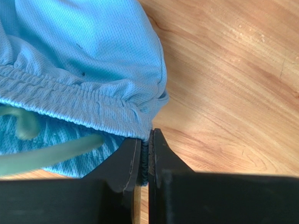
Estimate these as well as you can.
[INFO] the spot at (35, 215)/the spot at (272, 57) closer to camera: the spot at (35, 215)
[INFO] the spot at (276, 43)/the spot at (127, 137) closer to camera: the spot at (127, 137)
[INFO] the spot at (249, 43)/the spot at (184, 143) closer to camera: the spot at (249, 43)
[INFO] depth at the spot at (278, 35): 22.4 centimeters
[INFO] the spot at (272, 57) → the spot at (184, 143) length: 12.0 centimeters
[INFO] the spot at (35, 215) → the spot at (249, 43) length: 23.7 centimeters
